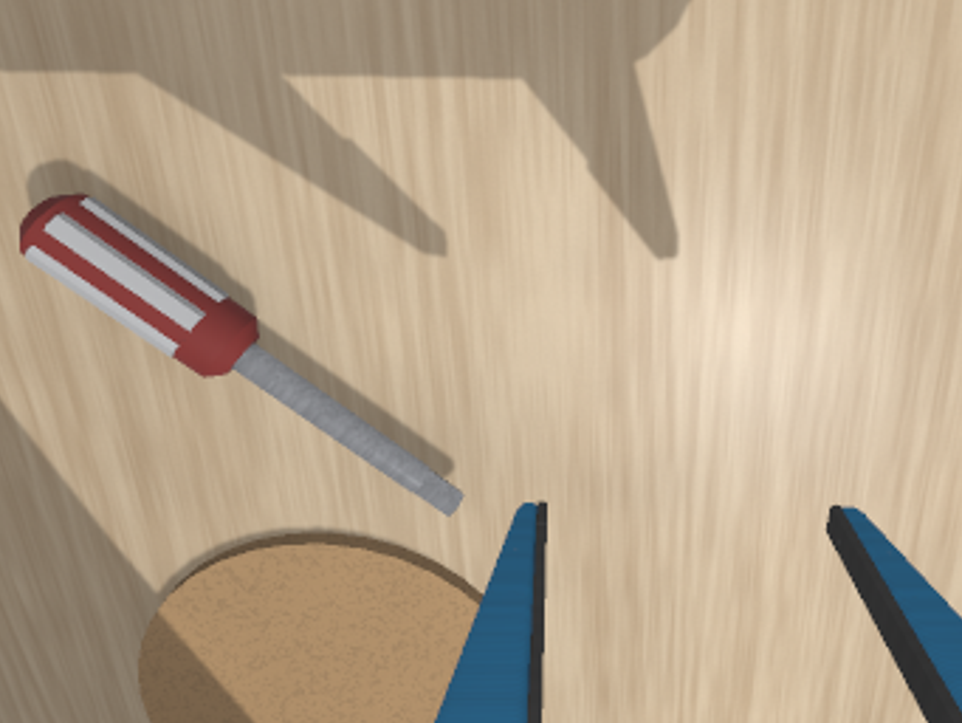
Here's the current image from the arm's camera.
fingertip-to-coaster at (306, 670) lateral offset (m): 0.09 left
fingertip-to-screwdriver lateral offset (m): 0.09 left
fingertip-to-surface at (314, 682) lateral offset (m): 0.08 left
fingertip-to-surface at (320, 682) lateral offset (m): 0.08 left
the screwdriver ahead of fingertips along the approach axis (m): 0.04
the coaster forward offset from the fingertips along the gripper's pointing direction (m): 0.05
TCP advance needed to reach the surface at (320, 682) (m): 0.05
